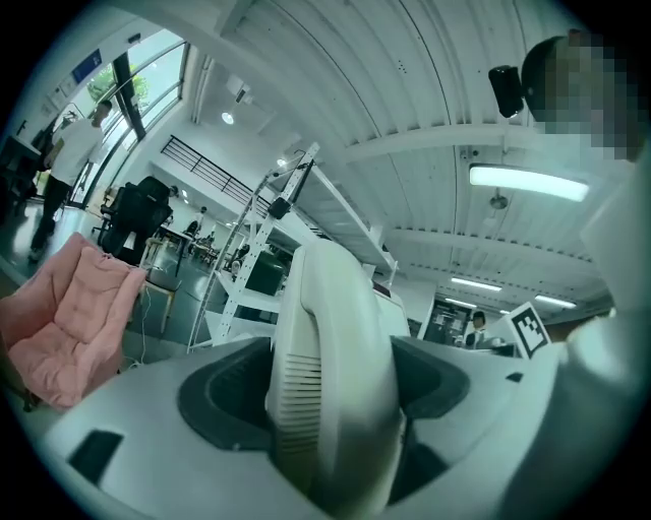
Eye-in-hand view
### Give me the difference in range between pixel <349, 148> and pixel <263, 231>, the first being farther. Use a full sentence.
From the viewpoint, pixel <349, 148> is farther than pixel <263, 231> by approximately 0.92 meters.

### How far is pixel <401, 219> from where the picture was taken? Tell me briefly.
Along the camera's viewing axis, pixel <401, 219> is 2.67 meters out.

### What distance separates pixel <400, 282> from the camera? Tell me briefly.
Looking through the camera, pixel <400, 282> is about 5.18 meters away.

### How far apart, point to point, are pixel <436, 197> and pixel <263, 231>? Use a full sentence.
A straight line from pixel <436, 197> to pixel <263, 231> would be 2.23 meters long.

### What's the depth to pixel <203, 276>? Tell me briefly.
Pixel <203, 276> has a depth from the camera of 3.10 meters.

### Along the viewing direction, how far away is pixel <375, 198>? Use a full sentence.
The distance from the camera to pixel <375, 198> comes out to 2.39 meters.

